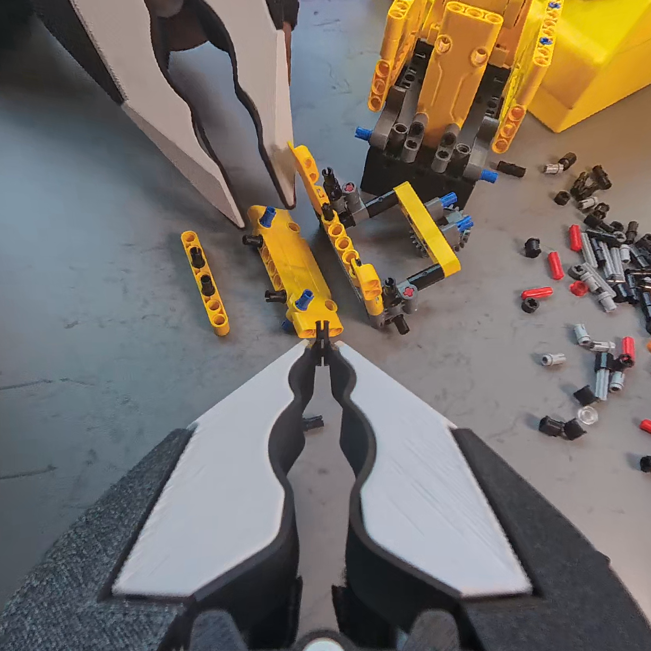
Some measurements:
Compute the depth of pixel <345, 102> in camera coordinates. I need it in millimeters. Answer: 290mm
How much distance separates the camera from pixel <53, 467> (millimeters)? Answer: 157mm
Of pixel <319, 469> and pixel <535, 66>, is the latter farther from the camera? Reply YES or NO. Answer: YES
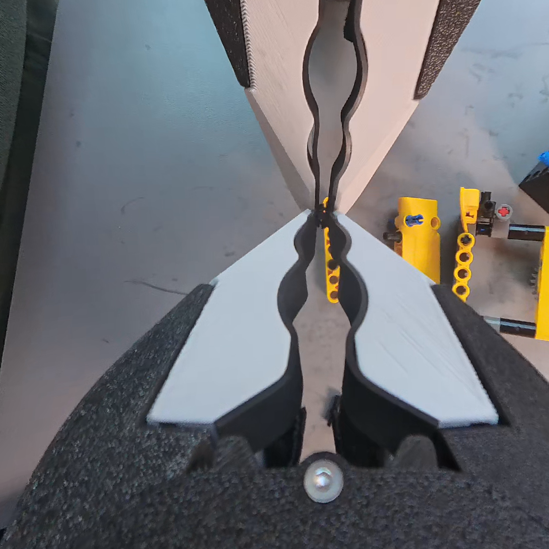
Compute the depth of pixel <547, 180> in camera coordinates. I need it in millimeters. Answer: 151mm
How much distance separates the camera from pixel <479, 122> (millimeters)? Answer: 176mm
Of pixel <352, 139> and pixel <383, 412>, is the latter farther from the camera? Reply YES or NO. Answer: NO
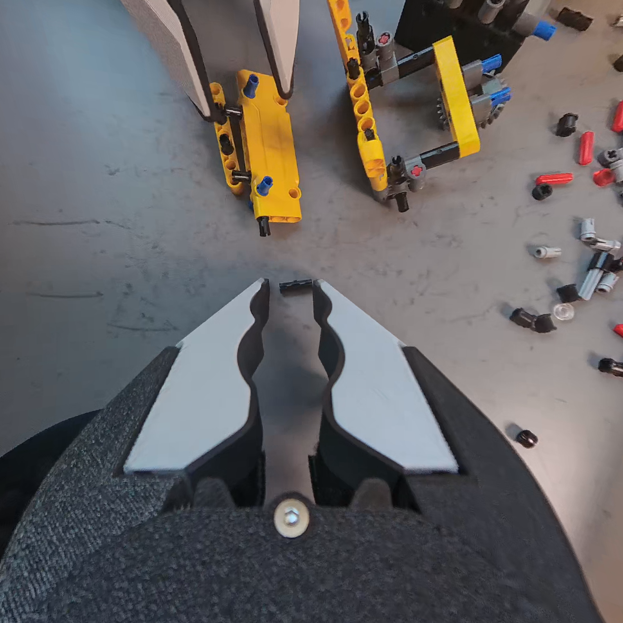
Compute the depth of pixel <422, 472> in camera coordinates. I need it in millimeters. Answer: 64mm
How much distance separates the camera from pixel <478, 284> (millimeters)? Answer: 161mm
Of pixel <400, 56> and pixel <31, 402>, is the latter farther from the camera? Reply YES or NO. Answer: NO
